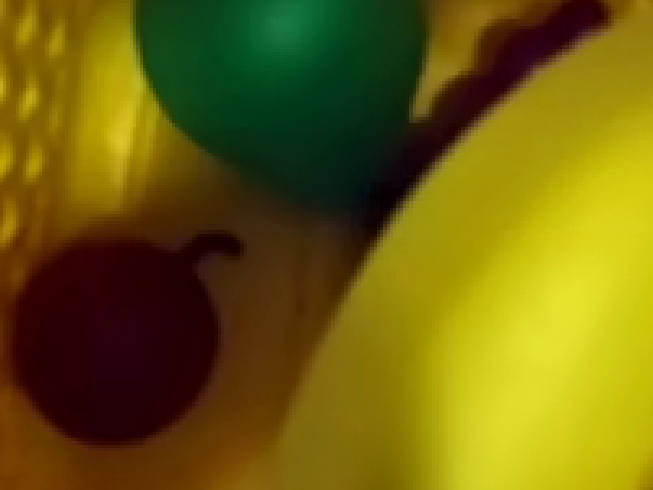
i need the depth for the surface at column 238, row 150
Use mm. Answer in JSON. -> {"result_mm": 269}
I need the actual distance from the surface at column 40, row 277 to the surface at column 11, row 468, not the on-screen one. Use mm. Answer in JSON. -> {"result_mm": 48}
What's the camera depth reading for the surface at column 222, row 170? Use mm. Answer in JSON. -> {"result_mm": 306}
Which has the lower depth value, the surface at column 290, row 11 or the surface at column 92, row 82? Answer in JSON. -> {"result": "surface at column 290, row 11"}
